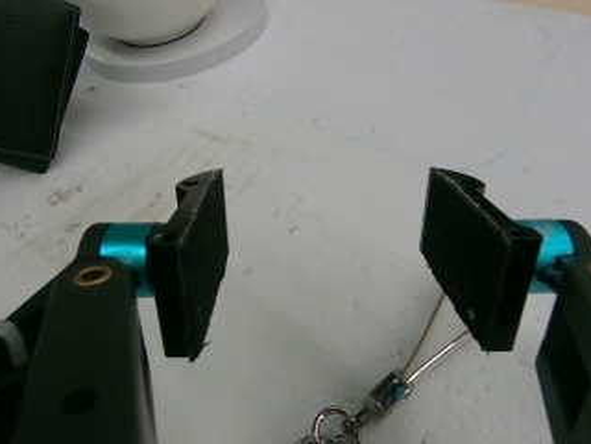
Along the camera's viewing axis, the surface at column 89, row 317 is 6.3 centimeters out.
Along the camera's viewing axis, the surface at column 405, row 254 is 19.3 centimeters out.
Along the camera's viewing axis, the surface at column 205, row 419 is 15.7 centimeters out.
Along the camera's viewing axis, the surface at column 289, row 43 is 32.5 centimeters out.
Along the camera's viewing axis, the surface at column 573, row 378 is 6.7 centimeters out.
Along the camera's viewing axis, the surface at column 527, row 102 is 25.0 centimeters out.
